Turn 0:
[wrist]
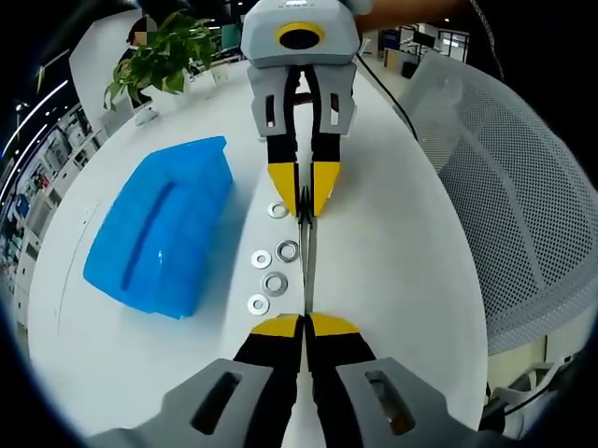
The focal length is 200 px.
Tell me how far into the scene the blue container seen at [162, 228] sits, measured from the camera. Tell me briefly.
Somewhere near 0.173 meters.
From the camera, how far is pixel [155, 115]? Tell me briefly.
About 0.466 meters.
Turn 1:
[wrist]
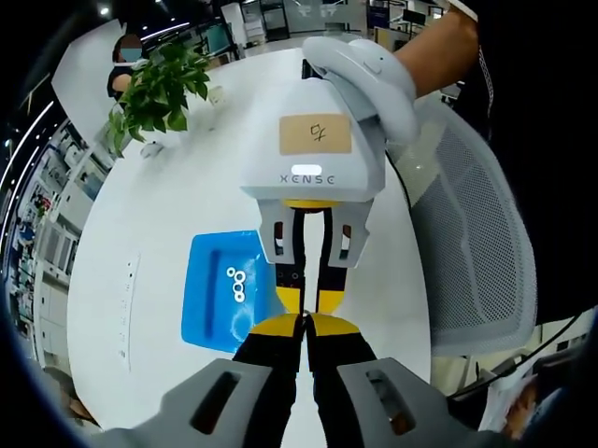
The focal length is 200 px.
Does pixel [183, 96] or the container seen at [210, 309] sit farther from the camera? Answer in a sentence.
Pixel [183, 96] is farther.
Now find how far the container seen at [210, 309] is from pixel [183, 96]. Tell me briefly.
Roughly 0.562 meters.
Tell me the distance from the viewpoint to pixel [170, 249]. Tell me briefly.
Around 0.339 meters.
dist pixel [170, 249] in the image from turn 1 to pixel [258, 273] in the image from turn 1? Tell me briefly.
approx 0.235 meters
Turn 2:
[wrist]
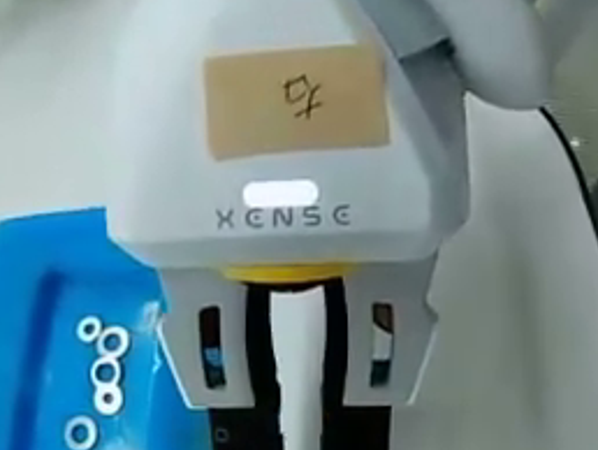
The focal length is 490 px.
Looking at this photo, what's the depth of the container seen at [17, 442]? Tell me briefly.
0.217 meters or so.
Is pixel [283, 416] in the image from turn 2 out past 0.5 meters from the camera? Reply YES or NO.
NO
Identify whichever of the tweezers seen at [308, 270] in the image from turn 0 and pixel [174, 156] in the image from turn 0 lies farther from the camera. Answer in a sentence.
Pixel [174, 156] in the image from turn 0 is further.
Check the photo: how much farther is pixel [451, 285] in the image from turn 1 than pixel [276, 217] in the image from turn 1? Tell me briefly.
Around 0.092 meters, I think.
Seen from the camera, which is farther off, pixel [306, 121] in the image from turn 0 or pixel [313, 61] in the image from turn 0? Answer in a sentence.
Pixel [306, 121] in the image from turn 0 is deeper.
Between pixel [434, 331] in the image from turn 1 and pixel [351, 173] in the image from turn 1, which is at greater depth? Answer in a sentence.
My answer is pixel [434, 331] in the image from turn 1.
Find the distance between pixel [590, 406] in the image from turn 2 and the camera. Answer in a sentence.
I'd estimate 0.211 meters.
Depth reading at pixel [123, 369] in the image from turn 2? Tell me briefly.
0.241 meters, roughly.
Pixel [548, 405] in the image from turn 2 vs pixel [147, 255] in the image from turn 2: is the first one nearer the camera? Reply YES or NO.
NO
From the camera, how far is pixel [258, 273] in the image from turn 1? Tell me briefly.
0.247 meters, roughly.
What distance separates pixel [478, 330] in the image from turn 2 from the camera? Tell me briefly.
Maybe 0.242 meters.
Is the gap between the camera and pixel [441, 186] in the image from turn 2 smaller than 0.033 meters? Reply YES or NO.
NO
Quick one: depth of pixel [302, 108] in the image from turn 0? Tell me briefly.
0.321 meters, roughly.
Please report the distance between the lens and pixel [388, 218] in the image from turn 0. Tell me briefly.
About 0.167 meters from the camera.
